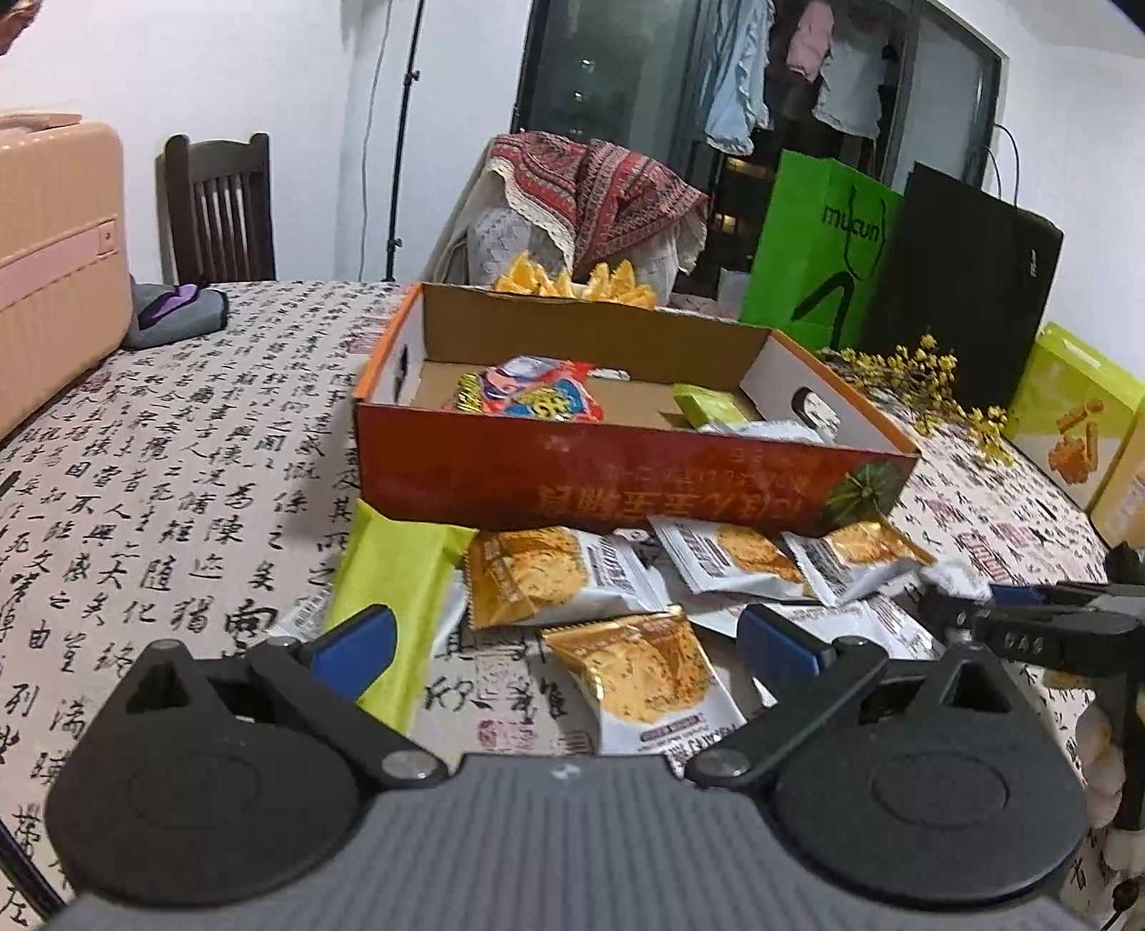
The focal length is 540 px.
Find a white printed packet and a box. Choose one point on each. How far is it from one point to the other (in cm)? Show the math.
White printed packet: at (550, 576), depth ~ 22.5 cm
Box: at (431, 463), depth ~ 24.2 cm
Gap in the image plane ~ 7.4 cm
Depth gap = 24.2 - 22.5 = 1.7 cm
Total distance = sqrt(gap in the image plane**2 + depth gap**2) = sqrt(7.4**2 + 1.7**2) = 7.6 cm
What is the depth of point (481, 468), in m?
0.25
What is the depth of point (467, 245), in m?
1.12
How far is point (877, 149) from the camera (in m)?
2.31
